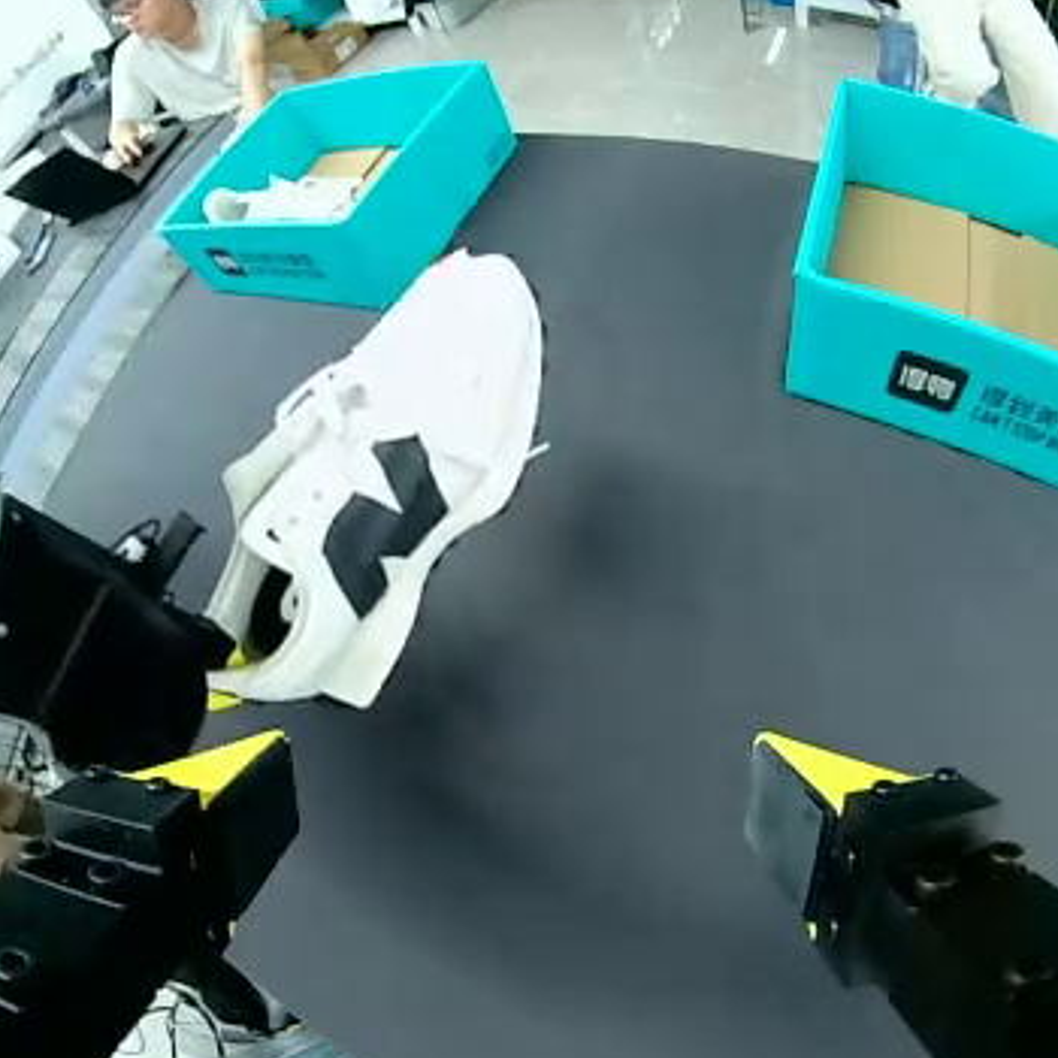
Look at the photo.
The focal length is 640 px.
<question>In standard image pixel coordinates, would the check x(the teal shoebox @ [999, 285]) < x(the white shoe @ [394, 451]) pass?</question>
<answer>no</answer>
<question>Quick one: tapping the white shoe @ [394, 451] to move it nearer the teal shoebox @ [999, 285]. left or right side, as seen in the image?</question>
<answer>left</answer>
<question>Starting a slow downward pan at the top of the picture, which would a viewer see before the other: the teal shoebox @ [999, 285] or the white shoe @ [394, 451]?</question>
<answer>the teal shoebox</answer>
